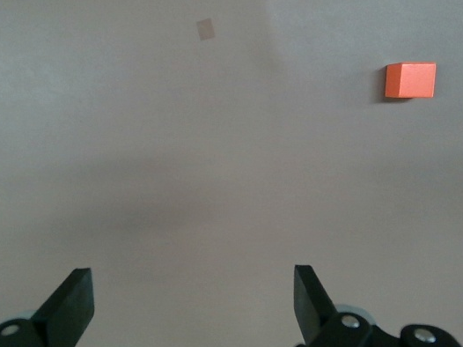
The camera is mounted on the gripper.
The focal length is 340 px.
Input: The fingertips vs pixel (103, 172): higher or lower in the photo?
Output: In the photo, the fingertips appear lower than pixel (103, 172).
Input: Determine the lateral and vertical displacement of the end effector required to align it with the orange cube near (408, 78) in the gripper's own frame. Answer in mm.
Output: Move the gripper 281 mm right and 126 mm up.
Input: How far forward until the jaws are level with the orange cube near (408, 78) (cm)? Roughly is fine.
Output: About 33 cm, forward only.
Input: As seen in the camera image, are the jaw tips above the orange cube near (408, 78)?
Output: No.
